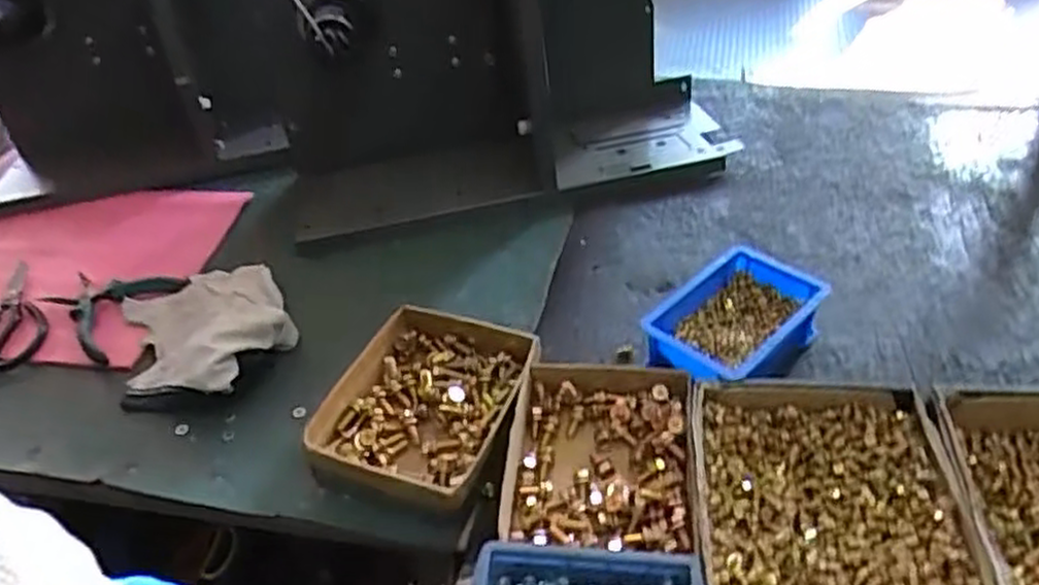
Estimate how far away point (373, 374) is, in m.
0.628
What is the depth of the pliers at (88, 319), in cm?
80.5
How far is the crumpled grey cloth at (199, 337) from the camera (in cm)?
73.3
